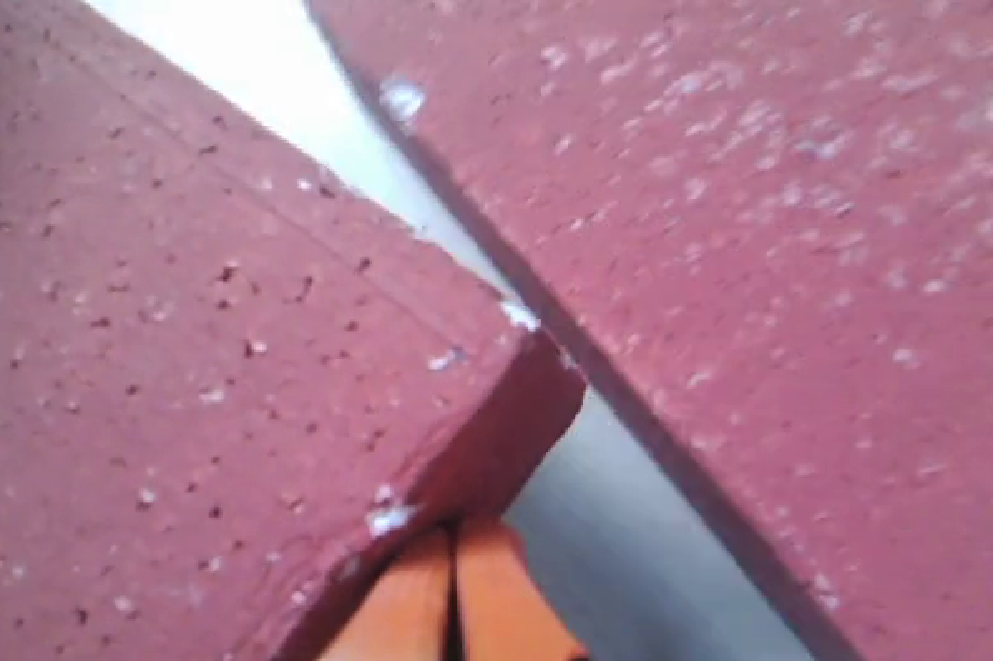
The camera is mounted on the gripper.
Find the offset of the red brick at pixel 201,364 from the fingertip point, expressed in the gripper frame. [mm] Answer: left by 33 millimeters, up by 34 millimeters and back by 1 millimeter
